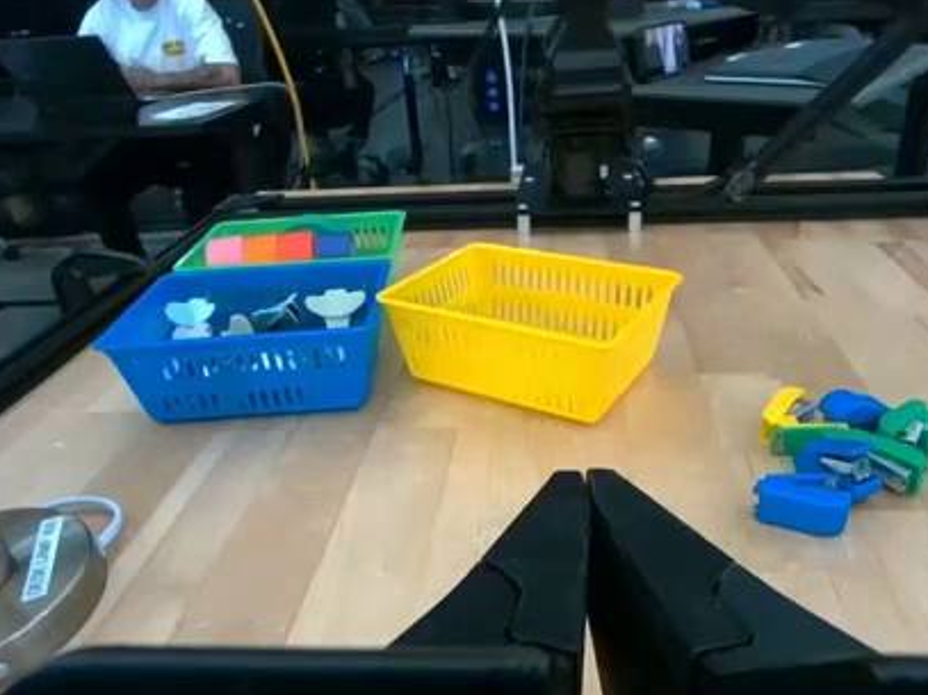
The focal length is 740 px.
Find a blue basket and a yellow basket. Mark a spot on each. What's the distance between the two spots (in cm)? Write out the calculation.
Blue basket: at (299, 370), depth ≈ 41.1 cm
Yellow basket: at (527, 342), depth ≈ 39.2 cm
Difference in the image plane ≈ 12.7 cm
Depth difference = 41.1 − 39.2 = 1.9 cm
Straight-line distance = √(difference in the image plane² + depth difference²) = √(12.7² + 1.9²) = 12.8 cm
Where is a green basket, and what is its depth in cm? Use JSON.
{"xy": [375, 229], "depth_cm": 58.8}
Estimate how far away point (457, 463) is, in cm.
37.8
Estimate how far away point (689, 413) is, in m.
0.408
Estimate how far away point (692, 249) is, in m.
0.645
